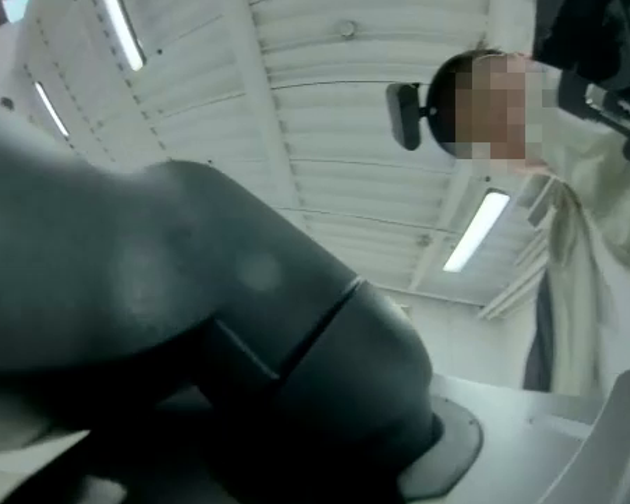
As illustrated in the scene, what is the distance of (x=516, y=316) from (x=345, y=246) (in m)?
2.821

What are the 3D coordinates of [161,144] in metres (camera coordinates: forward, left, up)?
(2.436, 2.152, 1.496)

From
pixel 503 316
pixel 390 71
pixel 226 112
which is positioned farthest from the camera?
pixel 503 316

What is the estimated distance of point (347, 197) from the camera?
7.551ft

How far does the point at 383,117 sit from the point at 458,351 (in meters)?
3.243

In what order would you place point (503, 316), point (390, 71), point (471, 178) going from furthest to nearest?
point (503, 316) → point (471, 178) → point (390, 71)

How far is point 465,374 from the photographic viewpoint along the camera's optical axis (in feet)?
7.701

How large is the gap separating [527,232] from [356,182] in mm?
1979

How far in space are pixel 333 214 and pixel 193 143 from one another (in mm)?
1961

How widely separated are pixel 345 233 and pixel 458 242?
1.423m

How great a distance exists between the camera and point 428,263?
7.962 ft

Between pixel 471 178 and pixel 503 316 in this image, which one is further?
pixel 503 316

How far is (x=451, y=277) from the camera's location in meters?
2.682

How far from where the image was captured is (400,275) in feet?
10.330

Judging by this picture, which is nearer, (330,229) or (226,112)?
(226,112)

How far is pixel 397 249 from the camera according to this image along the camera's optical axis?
2.689 m

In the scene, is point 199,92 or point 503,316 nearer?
point 199,92

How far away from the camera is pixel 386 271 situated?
319.1cm

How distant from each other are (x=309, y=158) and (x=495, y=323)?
144.27 inches

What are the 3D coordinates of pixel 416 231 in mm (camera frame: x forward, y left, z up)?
(2307, -1196, 254)

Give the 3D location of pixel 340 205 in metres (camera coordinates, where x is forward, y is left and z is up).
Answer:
(2.441, -0.292, 0.546)

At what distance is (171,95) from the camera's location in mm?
1784

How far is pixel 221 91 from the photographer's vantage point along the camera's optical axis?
1.663m
